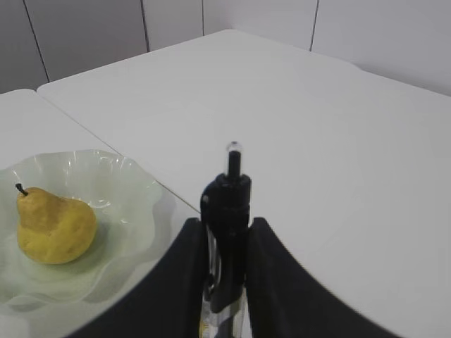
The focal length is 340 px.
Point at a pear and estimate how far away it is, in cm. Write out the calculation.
Location: (57, 227)
Endpoints: (43, 263), (58, 196)
Size in the image = √((58 - 43)² + (263 - 196)²) = 69 px
Physical size ≈ 6.7 cm
Distance = focal length · physical size / size in the image = 340 · 6.7 / 69 = 33.0 cm
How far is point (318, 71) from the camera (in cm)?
80.8
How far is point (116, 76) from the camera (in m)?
0.797
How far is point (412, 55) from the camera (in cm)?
74.6
